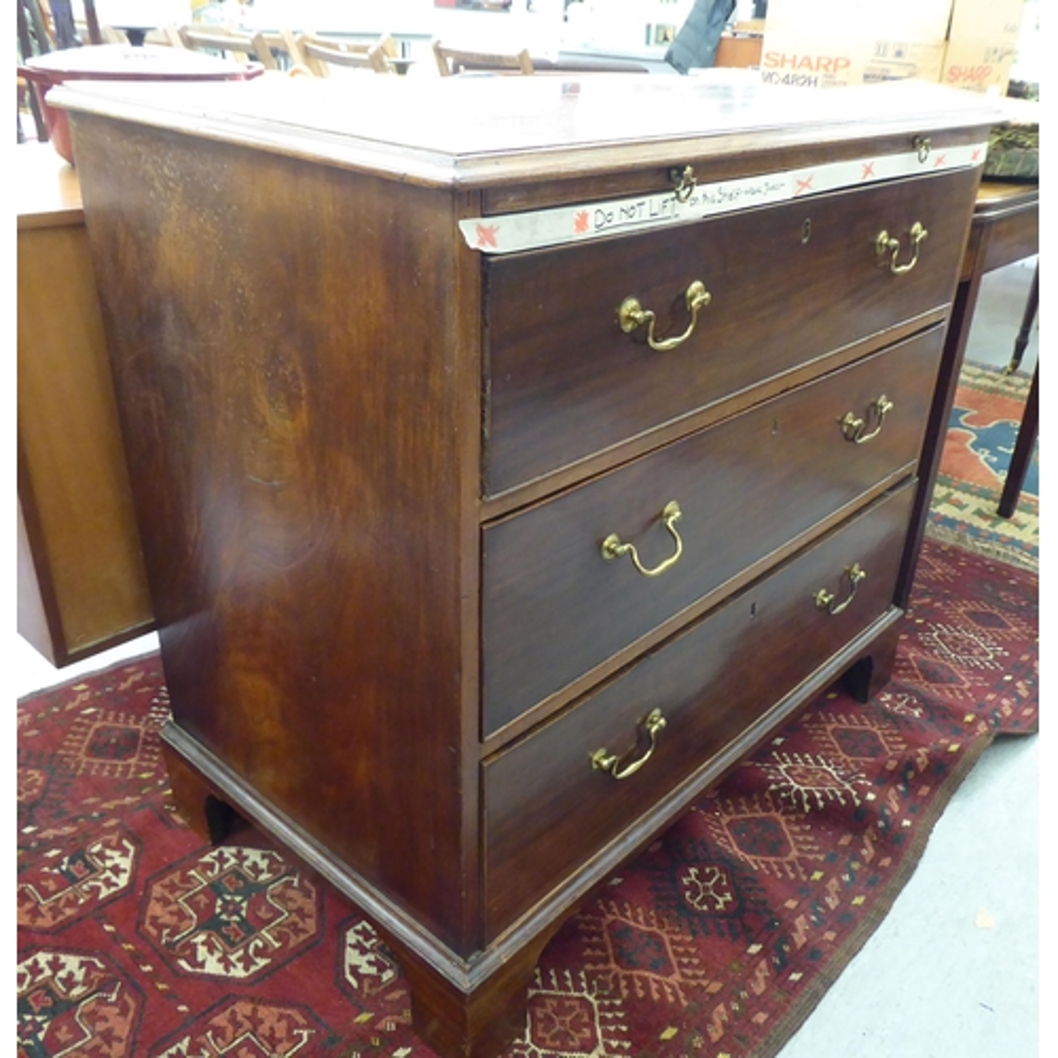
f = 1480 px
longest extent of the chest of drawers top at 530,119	3 feet
